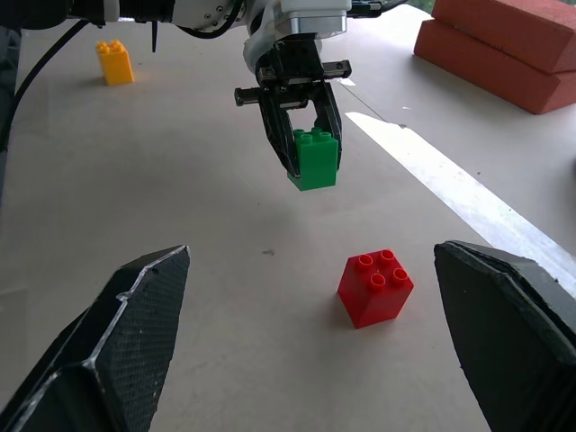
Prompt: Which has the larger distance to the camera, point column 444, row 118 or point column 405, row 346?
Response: point column 444, row 118

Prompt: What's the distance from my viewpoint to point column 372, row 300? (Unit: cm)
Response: 20.4

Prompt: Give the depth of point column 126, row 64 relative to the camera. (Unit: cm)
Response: 43.1

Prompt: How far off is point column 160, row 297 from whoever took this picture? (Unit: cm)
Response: 8.1

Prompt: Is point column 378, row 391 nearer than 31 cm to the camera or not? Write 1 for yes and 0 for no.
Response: 1

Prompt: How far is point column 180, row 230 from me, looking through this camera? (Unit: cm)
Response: 26.9

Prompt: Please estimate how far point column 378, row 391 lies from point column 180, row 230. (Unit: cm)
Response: 17.4

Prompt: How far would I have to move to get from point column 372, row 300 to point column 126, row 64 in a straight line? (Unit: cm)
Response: 40.8

